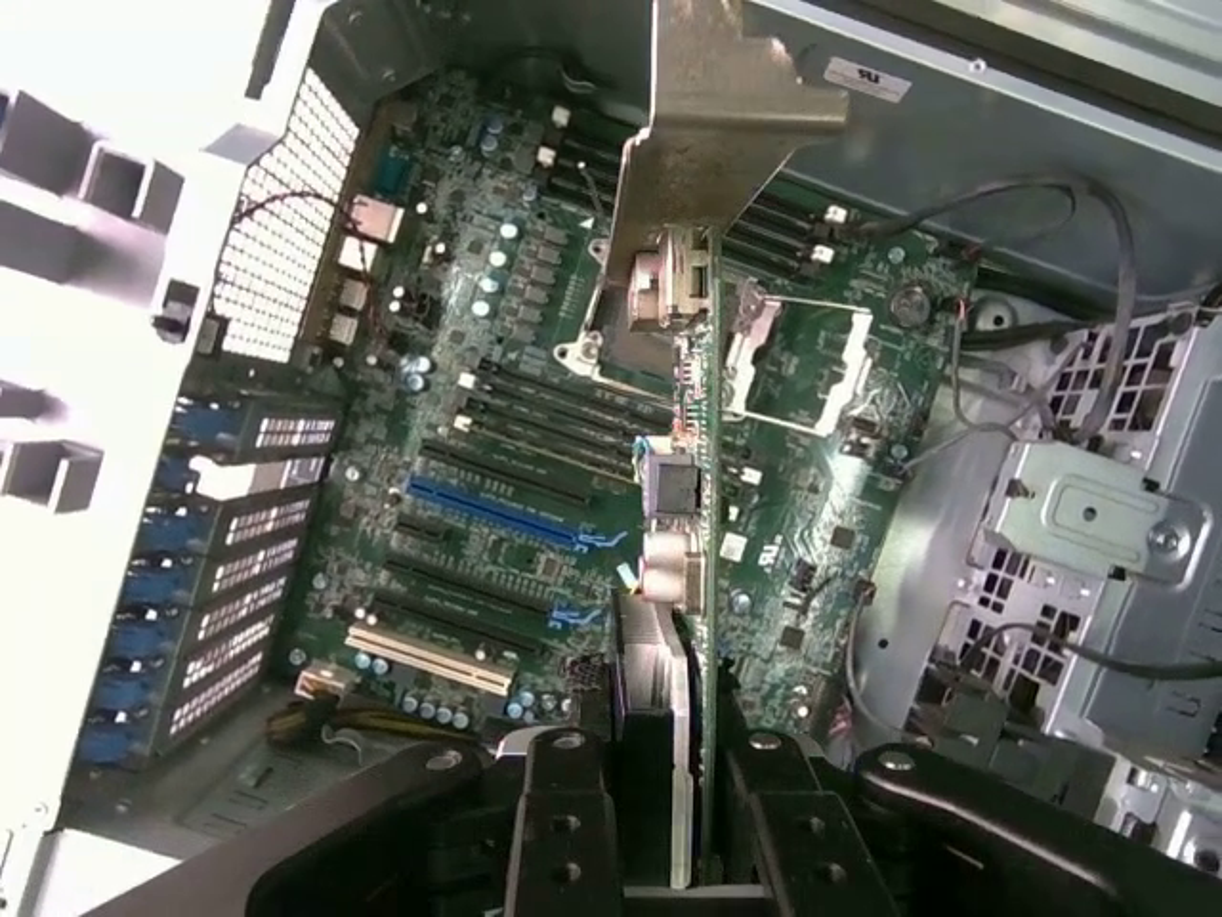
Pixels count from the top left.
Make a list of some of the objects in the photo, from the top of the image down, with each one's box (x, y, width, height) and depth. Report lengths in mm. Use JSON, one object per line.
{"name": "green motherboard", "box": [277, 73, 697, 664], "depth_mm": 387}
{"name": "black cable", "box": [974, 264, 141, 57], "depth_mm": 404}
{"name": "black cable", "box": [960, 321, 128, 31], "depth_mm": 398}
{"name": "black cable", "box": [903, 344, 180, 128], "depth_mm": 381}
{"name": "black cable", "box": [959, 623, 263, 59], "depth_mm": 316}
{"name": "black cable", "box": [265, 692, 212, 53], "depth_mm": 325}

